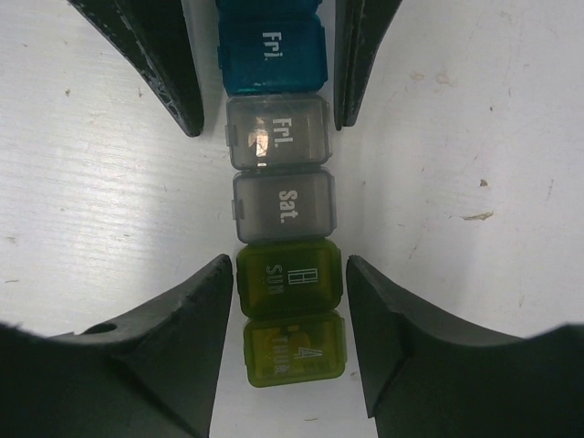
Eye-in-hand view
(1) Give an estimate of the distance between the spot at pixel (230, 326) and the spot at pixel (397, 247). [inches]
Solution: approximately 3.4 in
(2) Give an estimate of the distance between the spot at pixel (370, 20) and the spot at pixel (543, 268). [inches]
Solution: approximately 6.1 in
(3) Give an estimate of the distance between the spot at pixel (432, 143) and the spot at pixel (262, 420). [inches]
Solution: approximately 6.1 in
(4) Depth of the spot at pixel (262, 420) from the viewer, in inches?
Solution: approximately 6.6 in
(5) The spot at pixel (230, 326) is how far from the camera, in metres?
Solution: approximately 0.163 m
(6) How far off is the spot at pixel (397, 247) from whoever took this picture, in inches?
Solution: approximately 6.7 in
